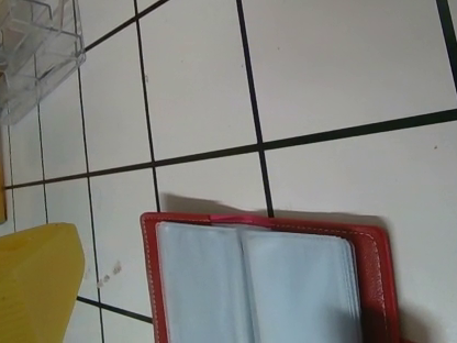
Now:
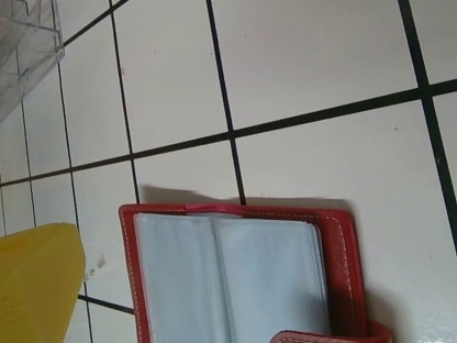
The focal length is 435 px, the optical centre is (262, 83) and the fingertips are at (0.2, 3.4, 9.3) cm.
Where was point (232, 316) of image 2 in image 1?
[258, 330]
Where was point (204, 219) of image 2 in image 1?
[231, 230]
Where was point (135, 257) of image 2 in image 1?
[156, 266]
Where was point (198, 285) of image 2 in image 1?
[222, 296]
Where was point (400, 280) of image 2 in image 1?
[435, 299]
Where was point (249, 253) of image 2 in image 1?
[279, 267]
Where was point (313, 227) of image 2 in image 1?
[347, 242]
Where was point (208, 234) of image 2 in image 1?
[234, 246]
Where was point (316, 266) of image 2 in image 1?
[350, 283]
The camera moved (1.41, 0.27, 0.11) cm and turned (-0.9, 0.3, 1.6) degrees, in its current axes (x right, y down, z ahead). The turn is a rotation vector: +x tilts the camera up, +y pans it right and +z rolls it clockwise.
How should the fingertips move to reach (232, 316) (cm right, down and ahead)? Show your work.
In image 1: (258, 330)
Lens distortion: small
Corrected for the turn = (258, 330) rotated by (0.9, -0.3, -1.6) degrees = (263, 321)
Shift in x = 263 - 232 = 31 px
Pixels from centre = 263 - 262 = 1 px
Depth = (focal length * move right - pixels from centre * move ahead) / shift = (435 * 1.41 - 1 * 0.11) / 31 = (613.35 - 0.11) / 31 = 613.24 / 31 = 19.8 cm
Right of the camera = (x - centre x) * depth / focal length = (232 - 262) * 19.8 / 435 = -1.4 cm
Down from the camera = (y - centre y) * depth / focal length = (316 - 83) * 19.8 / 435 = 10.6 cm
Offset = (right, down, depth) - fingertips = (-1.4, 10.6, 19.8) - (0.2, 3.4, 9.3) = (-1.6, 7.2, 10.5) cm
Would the fingertips close on that exact spot? no
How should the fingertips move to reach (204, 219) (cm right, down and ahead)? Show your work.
In image 1: (231, 230)
Lens distortion: small
Corrected for the turn = (231, 230) rotated by (0.9, -0.3, -1.6) degrees = (233, 223)
Shift in x = 233 - 204 = 29 px
Pixels from centre = 233 - 262 = -29 px
Depth = (focal length * move right - pixels from centre * move ahead) / shift = (435 * 1.41 - (-29) * 0.11) / 29 = (613.35 - (-3.19)) / 29 = 616.54 / 29 = 21.3 cm
Right of the camera = (x - centre x) * depth / focal length = (204 - 262) * 21.3 / 435 = -2.8 cm
Down from the camera = (y - centre y) * depth / focal length = (219 - 83) * 21.3 / 435 = 6.7 cm
Offset = (right, down, depth) - fingertips = (-2.8, 6.7, 21.3) - (0.2, 3.4, 9.3) = (-3.0, 3.3, 12.0) cm
Would the fingertips close on that exact spot? no
